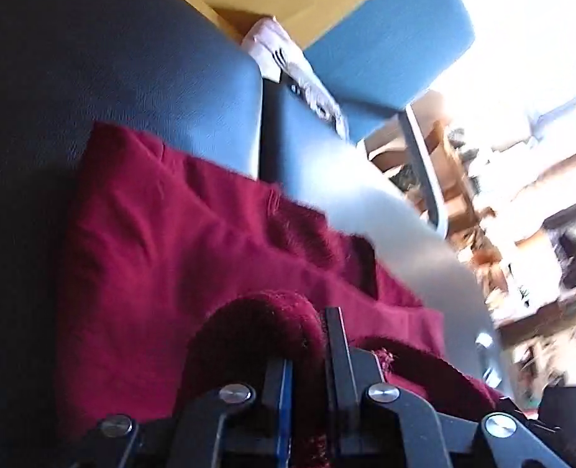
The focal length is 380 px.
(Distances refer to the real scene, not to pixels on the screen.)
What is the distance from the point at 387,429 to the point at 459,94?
1.595 meters

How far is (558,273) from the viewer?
180.0 cm

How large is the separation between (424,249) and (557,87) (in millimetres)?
1478

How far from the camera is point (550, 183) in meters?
1.463

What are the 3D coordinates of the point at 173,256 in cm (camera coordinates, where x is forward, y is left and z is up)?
(19.7, 6.1, -1.2)

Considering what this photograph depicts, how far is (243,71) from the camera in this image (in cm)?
36.6

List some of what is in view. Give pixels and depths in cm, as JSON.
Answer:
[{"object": "red garment", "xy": [190, 242], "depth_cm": 21.0}]

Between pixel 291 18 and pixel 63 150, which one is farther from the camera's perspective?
pixel 291 18

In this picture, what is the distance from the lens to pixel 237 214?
253mm

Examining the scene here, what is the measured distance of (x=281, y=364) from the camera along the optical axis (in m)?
0.099

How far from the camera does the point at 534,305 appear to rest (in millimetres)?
1845

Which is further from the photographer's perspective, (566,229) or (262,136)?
(566,229)

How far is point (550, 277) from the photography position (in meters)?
1.797

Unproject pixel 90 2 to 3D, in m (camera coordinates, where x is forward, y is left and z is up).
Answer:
(0.229, 0.157, 0.177)

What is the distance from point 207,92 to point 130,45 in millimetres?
80

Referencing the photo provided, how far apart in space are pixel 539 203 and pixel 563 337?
130.9 centimetres

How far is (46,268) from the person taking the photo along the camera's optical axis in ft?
0.505

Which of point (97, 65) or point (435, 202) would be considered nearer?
point (97, 65)
